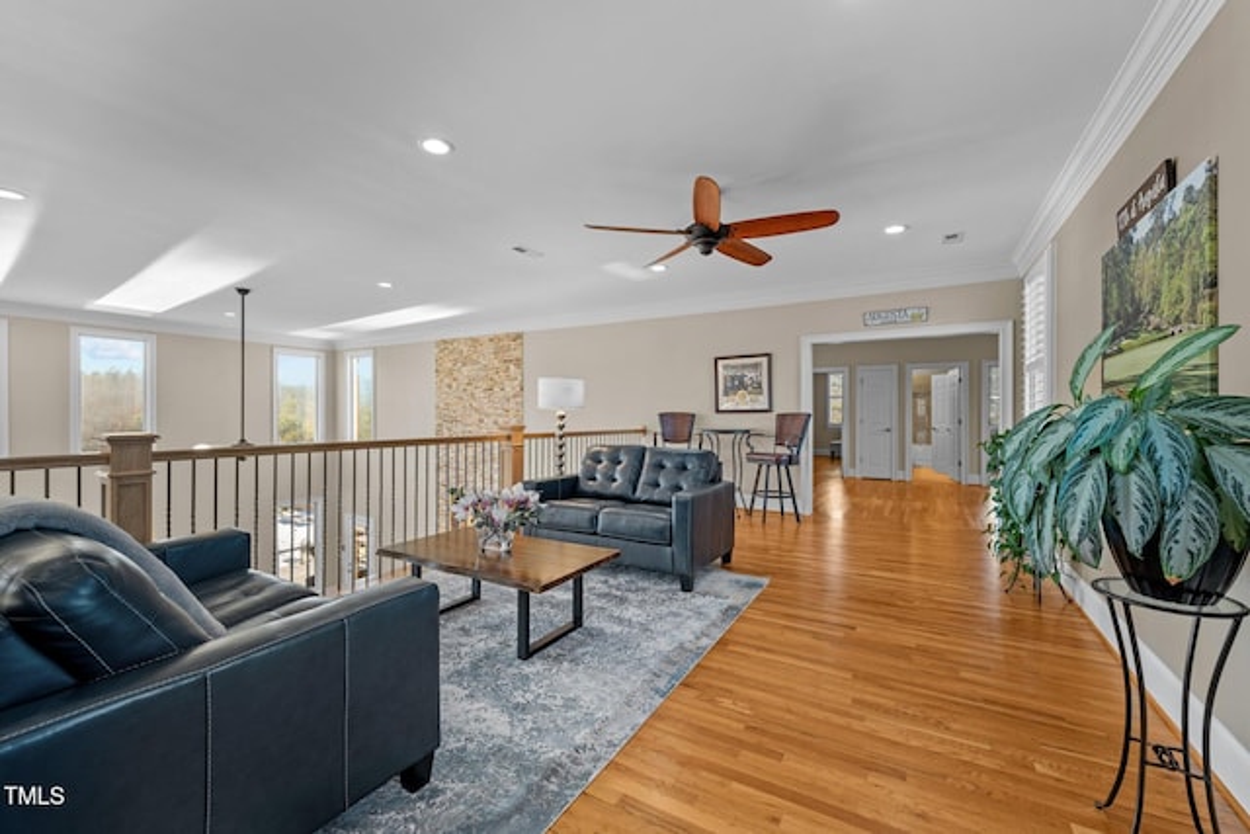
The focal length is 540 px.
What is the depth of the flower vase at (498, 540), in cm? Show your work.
Opposite edges: (476, 535), (516, 535)
Physical span ≈ 21.1 cm
Apparent span = 516 - 476 = 40 px
Depth = focal length × physical span / apparent span = 540 × 21.1 / 40 = 284.9 cm
